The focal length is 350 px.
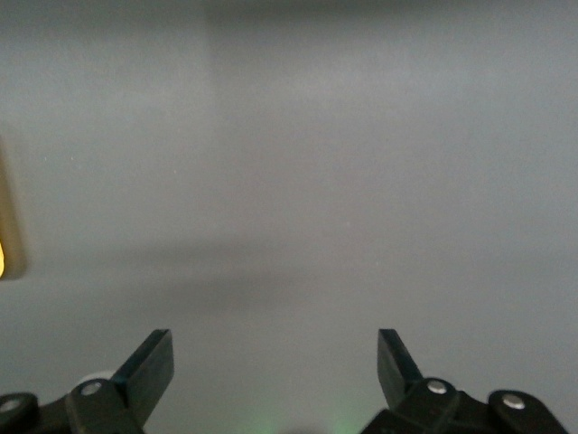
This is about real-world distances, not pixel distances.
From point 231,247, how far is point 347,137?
0.260 meters

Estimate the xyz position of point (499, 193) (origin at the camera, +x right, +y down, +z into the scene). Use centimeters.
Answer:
(34.1, -4.1, 56.7)

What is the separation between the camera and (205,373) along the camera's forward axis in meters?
0.644

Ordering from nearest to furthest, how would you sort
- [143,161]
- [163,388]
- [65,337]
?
[163,388]
[143,161]
[65,337]

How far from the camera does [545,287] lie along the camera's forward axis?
0.604 meters

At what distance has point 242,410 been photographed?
0.662 meters

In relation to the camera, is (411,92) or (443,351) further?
(443,351)

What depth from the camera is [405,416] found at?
9.0 cm

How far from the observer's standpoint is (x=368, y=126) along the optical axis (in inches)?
21.41

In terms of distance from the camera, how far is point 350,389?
651mm

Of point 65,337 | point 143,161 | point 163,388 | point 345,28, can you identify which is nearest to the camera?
point 163,388

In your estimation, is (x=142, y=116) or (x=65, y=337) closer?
(x=142, y=116)

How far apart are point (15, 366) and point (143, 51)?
0.610 metres

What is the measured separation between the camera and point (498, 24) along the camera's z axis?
511 millimetres

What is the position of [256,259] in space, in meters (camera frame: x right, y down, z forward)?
(-0.060, 0.069, 0.594)

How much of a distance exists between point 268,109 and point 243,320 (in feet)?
1.185

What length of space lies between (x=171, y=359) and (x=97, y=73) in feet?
1.728

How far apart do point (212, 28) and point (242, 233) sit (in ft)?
1.037

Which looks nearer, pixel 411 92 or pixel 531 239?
pixel 411 92

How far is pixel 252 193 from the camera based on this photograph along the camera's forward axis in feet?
1.863

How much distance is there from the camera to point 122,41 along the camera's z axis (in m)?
0.517

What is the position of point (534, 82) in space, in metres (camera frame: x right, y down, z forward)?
(0.371, -0.207, 0.529)

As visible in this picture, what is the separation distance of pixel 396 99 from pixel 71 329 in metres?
0.682
